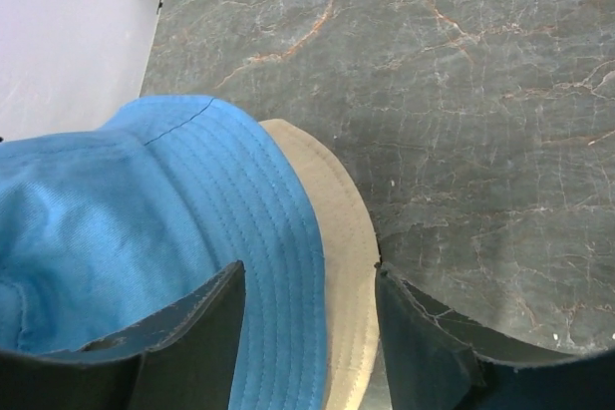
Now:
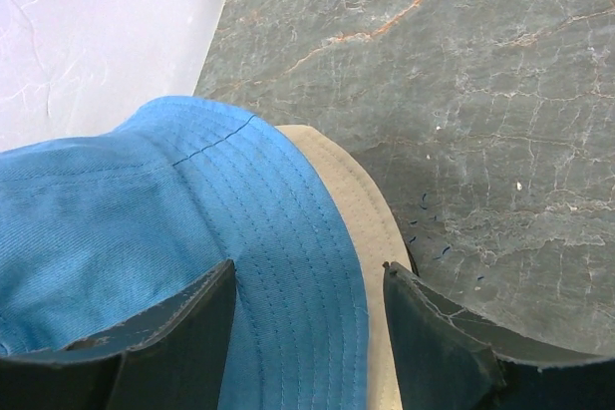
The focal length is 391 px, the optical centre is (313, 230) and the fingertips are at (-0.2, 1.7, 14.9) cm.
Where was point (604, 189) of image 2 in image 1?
[447, 183]
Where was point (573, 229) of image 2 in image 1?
[429, 215]
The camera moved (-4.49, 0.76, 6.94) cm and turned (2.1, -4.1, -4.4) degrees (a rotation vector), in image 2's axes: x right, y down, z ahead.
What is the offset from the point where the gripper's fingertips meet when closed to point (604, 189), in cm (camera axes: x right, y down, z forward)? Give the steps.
Same point in image 1: (447, 183)
Lens distortion: small
With the camera's turn undone = (447, 183) rotated by (-2.1, 4.1, 4.4) degrees = (481, 208)
Shift in x = 481 − 604 = -123 px
Pixels from centre = 481 − 313 = 168 px
Depth = (focal length × move right − pixels from centre × move ahead) ÷ shift = (391 × (-4.49) − 168 × 6.94) ÷ (-123) = (-1755.59 − 1165.92) ÷ (-123) = -2921.51 ÷ (-123) = 23.8 cm
Right of the camera ≈ 18.0 cm
Down from the camera ≈ -2.6 cm
From the fingertips = (right, down, depth) − fingertips = (18.0, -2.6, 23.8) − (-0.2, 1.7, 14.9) = (18.2, -4.3, 8.9) cm
Is that point where the fingertips would close? no
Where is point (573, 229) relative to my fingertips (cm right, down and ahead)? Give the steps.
Same point in image 1: (429, 215)
Lens distortion: small
With the camera's turn undone = (429, 215) rotated by (-2.1, 4.1, 4.4) degrees = (460, 239)
Shift in x = 460 − 573 = -113 px
Pixels from centre = 460 − 313 = 147 px
Depth = (focal length × move right − pixels from centre × move ahead) ÷ shift = (391 × (-4.49) − 147 × 6.94) ÷ (-113) = (-1755.59 − 1020.18) ÷ (-113) = -2775.77 ÷ (-113) = 24.6 cm
Right of the camera ≈ 16.6 cm
Down from the camera ≈ 0.0 cm
From the fingertips = (right, down, depth) − fingertips = (16.6, 0.0, 24.6) − (-0.2, 1.7, 14.9) = (16.8, -1.7, 9.7) cm
Is that point where the fingertips would close? no
